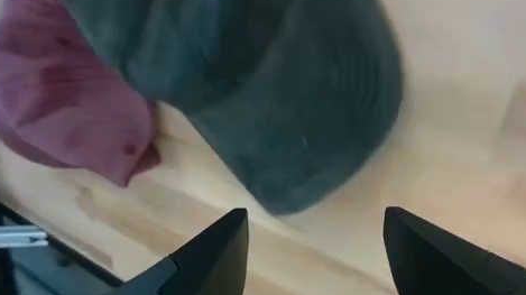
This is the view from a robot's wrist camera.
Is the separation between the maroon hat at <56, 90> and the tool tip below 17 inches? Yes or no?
Yes.
